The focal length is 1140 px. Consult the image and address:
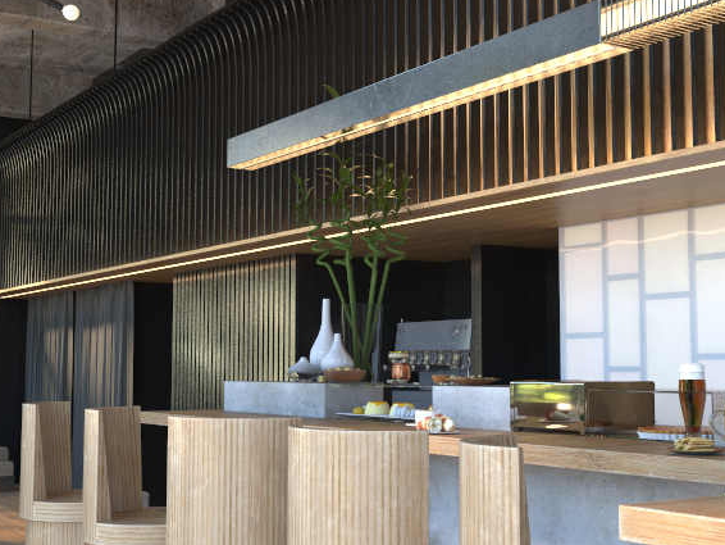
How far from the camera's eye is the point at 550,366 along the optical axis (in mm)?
7214

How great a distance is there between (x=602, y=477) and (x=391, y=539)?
1.05 m

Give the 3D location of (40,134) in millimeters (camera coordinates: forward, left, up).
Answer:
(10665, 3006, 1292)

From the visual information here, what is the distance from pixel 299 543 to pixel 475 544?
741mm

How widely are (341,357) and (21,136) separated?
6815 millimetres

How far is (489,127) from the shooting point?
16.8ft

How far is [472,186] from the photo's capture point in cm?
516

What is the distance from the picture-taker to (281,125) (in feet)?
18.0

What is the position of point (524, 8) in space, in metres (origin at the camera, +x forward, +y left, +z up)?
(5.00, -0.72, 1.17)

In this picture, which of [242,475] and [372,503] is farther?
[242,475]

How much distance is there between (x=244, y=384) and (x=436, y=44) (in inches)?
75.5

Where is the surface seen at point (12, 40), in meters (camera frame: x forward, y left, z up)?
(11.15, 3.42, 2.26)

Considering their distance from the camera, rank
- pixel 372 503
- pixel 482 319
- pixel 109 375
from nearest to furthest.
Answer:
pixel 372 503 → pixel 482 319 → pixel 109 375

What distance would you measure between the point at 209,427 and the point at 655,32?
1.85 meters

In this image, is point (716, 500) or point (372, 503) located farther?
point (372, 503)

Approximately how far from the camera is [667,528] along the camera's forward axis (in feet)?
5.72

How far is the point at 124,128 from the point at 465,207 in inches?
172

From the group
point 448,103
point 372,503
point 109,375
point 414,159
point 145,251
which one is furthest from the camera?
point 109,375

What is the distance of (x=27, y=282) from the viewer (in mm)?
11015

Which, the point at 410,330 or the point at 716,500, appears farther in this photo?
the point at 410,330

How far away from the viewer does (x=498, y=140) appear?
5.01 meters

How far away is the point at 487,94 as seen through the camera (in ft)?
14.3

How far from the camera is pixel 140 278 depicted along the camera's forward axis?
9.81 m
